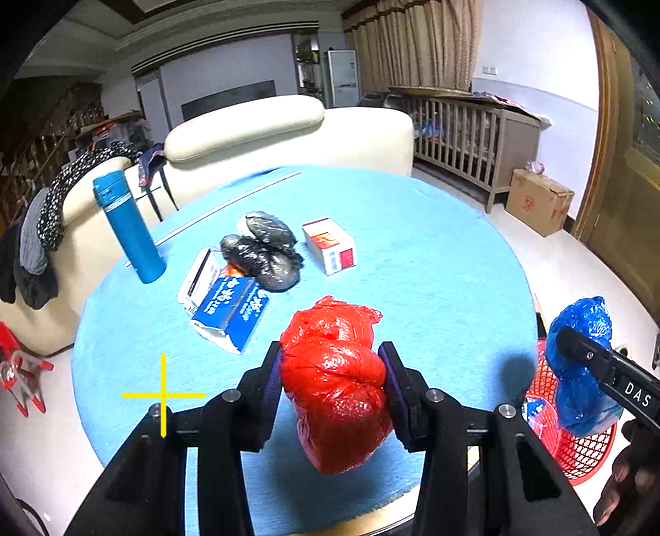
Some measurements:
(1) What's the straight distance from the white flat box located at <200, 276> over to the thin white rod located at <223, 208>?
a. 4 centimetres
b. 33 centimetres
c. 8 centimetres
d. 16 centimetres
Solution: b.
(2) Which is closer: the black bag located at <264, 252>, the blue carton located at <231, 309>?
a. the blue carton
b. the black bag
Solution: a.
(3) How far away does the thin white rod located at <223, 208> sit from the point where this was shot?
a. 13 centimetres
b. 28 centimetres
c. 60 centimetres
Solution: c.
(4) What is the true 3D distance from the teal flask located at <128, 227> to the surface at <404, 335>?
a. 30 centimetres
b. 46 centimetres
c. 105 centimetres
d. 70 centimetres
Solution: b.
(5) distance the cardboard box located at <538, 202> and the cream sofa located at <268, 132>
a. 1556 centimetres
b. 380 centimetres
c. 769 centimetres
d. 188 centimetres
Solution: d.
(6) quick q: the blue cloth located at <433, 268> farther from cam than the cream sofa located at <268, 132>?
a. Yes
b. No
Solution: b.
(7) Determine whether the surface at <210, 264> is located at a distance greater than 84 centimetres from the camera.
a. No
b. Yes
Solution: a.
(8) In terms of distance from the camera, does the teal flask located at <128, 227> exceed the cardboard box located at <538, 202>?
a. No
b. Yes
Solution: a.
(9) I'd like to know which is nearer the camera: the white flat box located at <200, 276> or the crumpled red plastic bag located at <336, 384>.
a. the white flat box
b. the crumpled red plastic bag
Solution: b.
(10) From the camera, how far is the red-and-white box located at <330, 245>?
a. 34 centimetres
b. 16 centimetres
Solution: a.
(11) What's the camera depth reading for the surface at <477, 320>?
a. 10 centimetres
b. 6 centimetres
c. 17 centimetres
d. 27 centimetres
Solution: d.
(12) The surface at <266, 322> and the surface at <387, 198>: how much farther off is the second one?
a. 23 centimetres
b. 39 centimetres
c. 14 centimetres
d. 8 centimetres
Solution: a.
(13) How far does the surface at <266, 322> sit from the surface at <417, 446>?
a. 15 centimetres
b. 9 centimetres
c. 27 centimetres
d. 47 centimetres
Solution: c.
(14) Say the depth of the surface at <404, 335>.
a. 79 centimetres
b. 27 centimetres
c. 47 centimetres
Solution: b.
